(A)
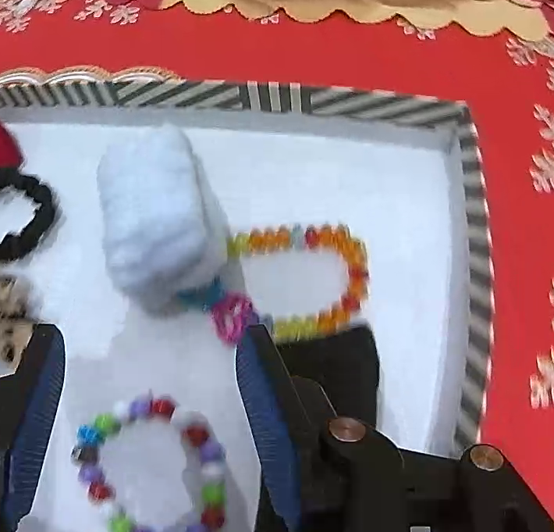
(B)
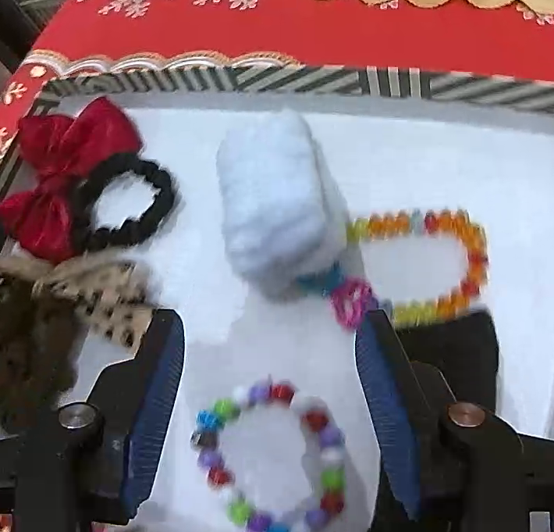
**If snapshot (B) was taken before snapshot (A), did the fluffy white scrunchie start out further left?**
no

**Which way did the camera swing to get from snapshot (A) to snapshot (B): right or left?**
left

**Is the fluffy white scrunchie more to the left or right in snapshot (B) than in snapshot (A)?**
right

